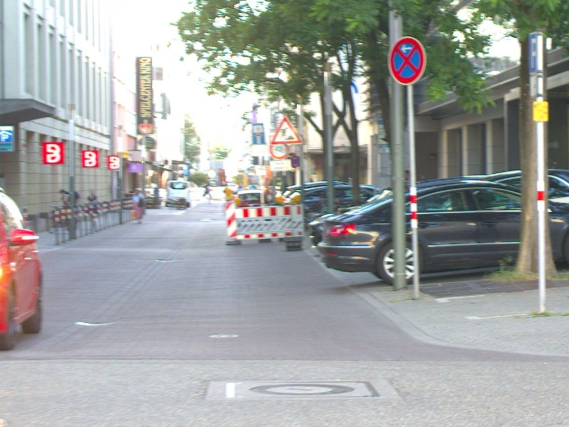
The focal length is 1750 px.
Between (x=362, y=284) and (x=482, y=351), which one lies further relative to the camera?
(x=362, y=284)

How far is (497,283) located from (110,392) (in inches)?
457

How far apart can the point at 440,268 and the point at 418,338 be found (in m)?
8.43

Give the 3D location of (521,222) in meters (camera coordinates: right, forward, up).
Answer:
(3.40, 25.10, -0.13)

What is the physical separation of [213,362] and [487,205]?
11.6 m

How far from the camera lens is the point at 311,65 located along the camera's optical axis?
39.4 meters

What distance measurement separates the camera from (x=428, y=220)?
21691mm

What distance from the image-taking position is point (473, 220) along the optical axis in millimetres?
21549

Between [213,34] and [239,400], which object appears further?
[213,34]

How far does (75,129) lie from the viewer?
237 ft

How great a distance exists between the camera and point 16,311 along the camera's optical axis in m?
15.4

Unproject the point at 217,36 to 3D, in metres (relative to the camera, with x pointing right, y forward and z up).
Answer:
(-2.77, 72.77, 7.32)

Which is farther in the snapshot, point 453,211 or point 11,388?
point 453,211

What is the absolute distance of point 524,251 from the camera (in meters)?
25.1

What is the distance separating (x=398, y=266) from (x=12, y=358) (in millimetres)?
11062

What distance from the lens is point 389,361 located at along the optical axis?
1419cm

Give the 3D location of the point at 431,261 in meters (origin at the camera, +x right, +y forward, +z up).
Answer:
(2.10, 24.94, -0.69)

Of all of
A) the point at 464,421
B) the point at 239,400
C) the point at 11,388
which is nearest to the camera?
the point at 464,421

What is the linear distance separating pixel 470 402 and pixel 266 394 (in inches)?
60.0

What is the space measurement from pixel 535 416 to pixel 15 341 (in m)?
6.51

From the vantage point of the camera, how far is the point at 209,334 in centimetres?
1781

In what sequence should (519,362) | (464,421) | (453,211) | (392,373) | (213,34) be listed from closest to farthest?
(464,421)
(392,373)
(519,362)
(453,211)
(213,34)

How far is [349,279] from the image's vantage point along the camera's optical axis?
2810 centimetres
